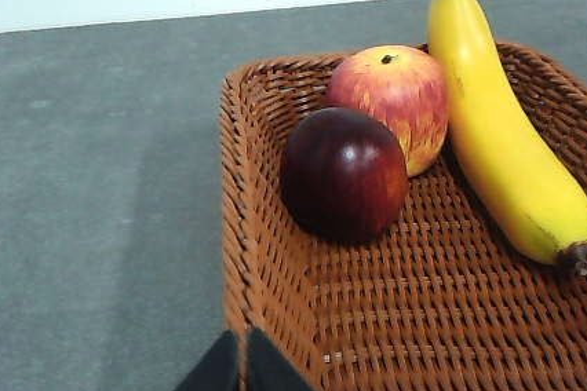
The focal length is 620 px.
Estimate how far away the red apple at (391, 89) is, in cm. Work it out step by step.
True size ≈ 6.8 cm
Opposite edges: (352, 55), (444, 136)
Size in pixels = √((444 - 352)² + (136 - 55)²) = 123 px
Distance from the camera = focal length · true size / size in pixels = 620 · 6.8 / 123 = 34.3 cm
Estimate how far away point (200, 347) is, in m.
0.28
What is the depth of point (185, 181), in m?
0.40
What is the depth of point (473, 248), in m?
0.31
